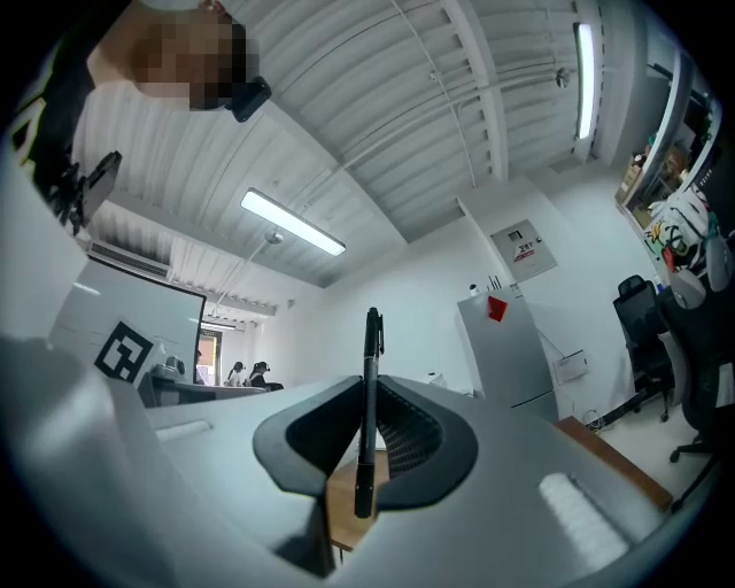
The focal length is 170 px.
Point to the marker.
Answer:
[371,343]

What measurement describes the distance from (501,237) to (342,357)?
2.482 m

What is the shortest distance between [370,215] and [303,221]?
2.883ft

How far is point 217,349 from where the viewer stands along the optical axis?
3858mm

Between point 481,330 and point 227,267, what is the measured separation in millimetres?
3361

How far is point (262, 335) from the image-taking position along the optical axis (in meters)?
4.238

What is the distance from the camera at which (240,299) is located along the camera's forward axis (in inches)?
130.65

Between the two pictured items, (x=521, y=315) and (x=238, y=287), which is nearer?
(x=521, y=315)

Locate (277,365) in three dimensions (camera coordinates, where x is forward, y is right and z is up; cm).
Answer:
(343.0, -205.0, -165.1)

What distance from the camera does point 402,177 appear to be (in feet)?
5.262

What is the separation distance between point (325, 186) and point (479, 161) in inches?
66.24

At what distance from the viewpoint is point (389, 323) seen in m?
2.144

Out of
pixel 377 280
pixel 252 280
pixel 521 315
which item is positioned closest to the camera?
pixel 521 315

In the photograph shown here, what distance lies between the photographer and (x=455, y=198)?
1890 millimetres

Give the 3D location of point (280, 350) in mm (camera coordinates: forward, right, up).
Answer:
(3483, -1958, -1307)

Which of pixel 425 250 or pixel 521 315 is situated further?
pixel 425 250

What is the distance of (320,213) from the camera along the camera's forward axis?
1.857 m

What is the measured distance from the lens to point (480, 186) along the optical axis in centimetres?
165.5
